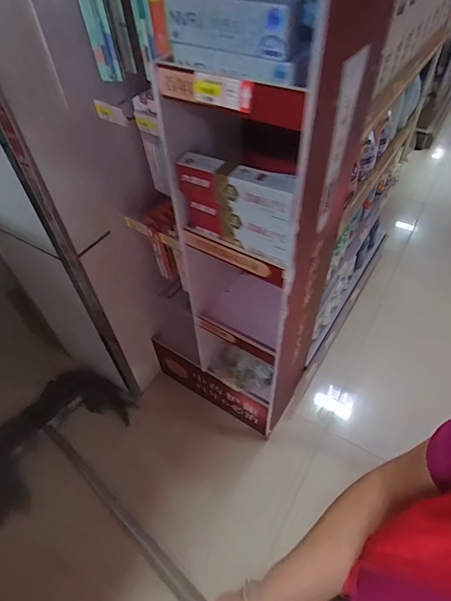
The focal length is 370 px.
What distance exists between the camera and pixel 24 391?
1.600 meters

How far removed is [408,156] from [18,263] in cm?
172.8

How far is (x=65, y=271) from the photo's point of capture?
0.942 metres

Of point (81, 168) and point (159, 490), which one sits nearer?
point (81, 168)

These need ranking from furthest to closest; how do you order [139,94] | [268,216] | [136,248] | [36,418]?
[36,418]
[136,248]
[139,94]
[268,216]

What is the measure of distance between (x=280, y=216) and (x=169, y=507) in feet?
3.680

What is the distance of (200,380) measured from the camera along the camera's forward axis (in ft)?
4.416

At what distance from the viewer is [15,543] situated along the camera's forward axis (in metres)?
1.123

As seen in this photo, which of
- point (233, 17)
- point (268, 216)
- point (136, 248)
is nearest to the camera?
point (233, 17)

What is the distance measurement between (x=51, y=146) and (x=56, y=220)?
15.3 cm

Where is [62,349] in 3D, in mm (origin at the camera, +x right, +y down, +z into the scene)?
(-680, 205, 1532)

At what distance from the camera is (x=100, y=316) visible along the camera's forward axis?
1101 millimetres

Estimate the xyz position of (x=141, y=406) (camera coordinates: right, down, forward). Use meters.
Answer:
(-0.320, 0.404, 1.397)

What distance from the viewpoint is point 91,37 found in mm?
663

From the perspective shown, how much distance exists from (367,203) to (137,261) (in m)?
0.961

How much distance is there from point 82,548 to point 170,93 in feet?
4.099

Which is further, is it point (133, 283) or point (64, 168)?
point (133, 283)

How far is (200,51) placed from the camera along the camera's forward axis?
1.654 ft

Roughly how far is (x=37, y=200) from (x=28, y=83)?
21.3 cm

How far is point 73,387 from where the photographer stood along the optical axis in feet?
4.830

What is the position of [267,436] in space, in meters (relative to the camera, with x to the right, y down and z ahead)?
(0.150, 0.485, 1.312)

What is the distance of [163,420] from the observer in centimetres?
138.1

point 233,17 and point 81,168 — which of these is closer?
point 233,17
